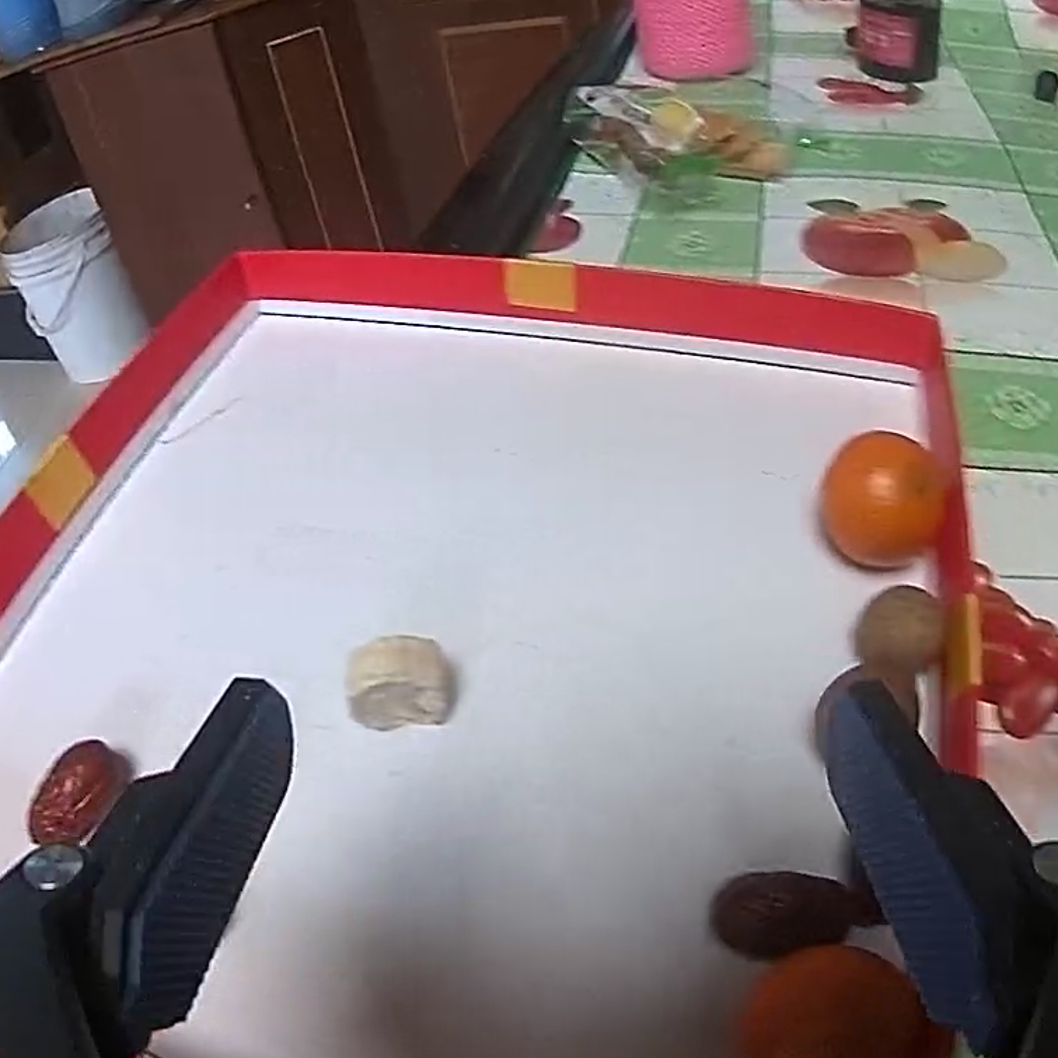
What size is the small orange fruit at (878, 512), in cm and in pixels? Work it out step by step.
True size ≈ 3.4 cm
Endpoints: (865, 565), (898, 434)
Size in the image = √((898 - 865)² + (565 - 434)²) = 135 px
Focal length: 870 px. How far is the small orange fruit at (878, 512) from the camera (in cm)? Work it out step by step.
Distance = focal length · true size / size in the image = 870 · 3.4 / 135 = 21.9 cm
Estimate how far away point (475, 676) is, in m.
0.205
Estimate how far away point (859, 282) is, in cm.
32.5
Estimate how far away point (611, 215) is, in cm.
39.2
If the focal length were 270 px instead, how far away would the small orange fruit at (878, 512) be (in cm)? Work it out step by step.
Distance = focal length · true size / size in the image = 270 · 3.4 / 135 = 6.8 cm
